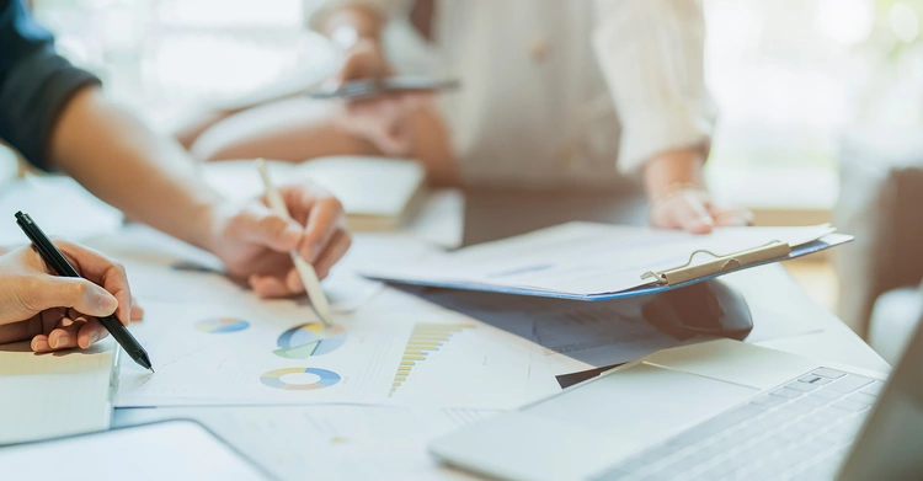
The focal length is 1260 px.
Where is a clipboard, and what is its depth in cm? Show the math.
Position in the image: (643, 278)
Edge pixels: (366, 274), (849, 238)
Apparent span = √((849 - 366)² + (274 - 238)²) = 484 px
Actual span ≈ 30.6 cm
Depth = focal length · actual span / apparent span = 1260 · 30.6 / 484 = 79.7 cm
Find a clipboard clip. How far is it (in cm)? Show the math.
Position in the image: (719, 263)
Edge pixels: (641, 278), (790, 247)
Apparent span = √((790 - 641)² + (278 - 247)²) = 152 px
Actual span ≈ 9.5 cm
Depth = focal length · actual span / apparent span = 1260 · 9.5 / 152 = 78.8 cm
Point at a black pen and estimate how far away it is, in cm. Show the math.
Position in the image: (70, 271)
Edge pixels: (16, 213), (153, 370)
Apparent span = √((153 - 16)² + (370 - 213)²) = 208 px
Actual span ≈ 13.1 cm
Depth = focal length · actual span / apparent span = 1260 · 13.1 / 208 = 79.4 cm
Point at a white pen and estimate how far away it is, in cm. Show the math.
Position in the image: (295, 256)
Edge pixels: (257, 159), (329, 326)
Apparent span = √((329 - 257)² + (326 - 159)²) = 182 px
Actual span ≈ 13.1 cm
Depth = focal length · actual span / apparent span = 1260 · 13.1 / 182 = 90.7 cm
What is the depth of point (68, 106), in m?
1.09
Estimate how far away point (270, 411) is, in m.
0.71
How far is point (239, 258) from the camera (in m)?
0.97
